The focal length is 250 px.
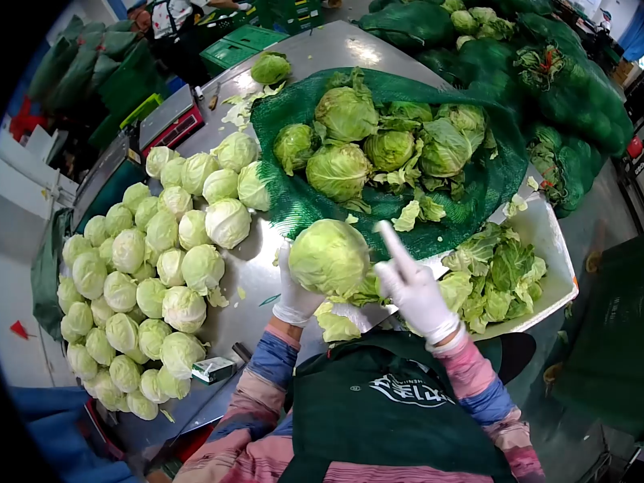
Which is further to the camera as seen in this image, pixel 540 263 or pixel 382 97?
pixel 540 263

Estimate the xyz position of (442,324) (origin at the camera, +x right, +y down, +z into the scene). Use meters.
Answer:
(0.145, 0.103, 0.264)

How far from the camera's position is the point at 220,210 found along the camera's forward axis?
1.902 ft

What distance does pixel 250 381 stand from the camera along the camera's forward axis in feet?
1.084

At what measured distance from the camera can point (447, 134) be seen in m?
0.509

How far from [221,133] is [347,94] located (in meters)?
0.560

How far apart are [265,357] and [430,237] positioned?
44.0 centimetres

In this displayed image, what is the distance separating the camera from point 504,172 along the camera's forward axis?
56.8 cm

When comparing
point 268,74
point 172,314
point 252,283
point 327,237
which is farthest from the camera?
point 268,74

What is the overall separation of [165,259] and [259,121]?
1.476 ft

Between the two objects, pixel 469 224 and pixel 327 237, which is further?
pixel 469 224

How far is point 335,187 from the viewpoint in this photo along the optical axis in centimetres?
55.6

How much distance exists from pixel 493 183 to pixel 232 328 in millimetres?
834

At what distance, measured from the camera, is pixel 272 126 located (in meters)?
0.661

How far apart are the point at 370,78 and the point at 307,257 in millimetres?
631

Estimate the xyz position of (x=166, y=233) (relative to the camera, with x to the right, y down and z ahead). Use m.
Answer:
(-0.432, -0.024, 0.582)

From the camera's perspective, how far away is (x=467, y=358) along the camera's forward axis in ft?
0.816

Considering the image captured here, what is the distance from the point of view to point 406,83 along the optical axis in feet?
2.014

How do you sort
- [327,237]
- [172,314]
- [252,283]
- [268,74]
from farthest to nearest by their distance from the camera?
[268,74], [252,283], [172,314], [327,237]

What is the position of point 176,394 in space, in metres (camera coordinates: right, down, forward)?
(-0.429, 0.416, 0.506)

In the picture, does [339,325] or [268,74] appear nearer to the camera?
[339,325]

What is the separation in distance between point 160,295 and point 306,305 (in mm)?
473

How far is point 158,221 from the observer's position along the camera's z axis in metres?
0.565
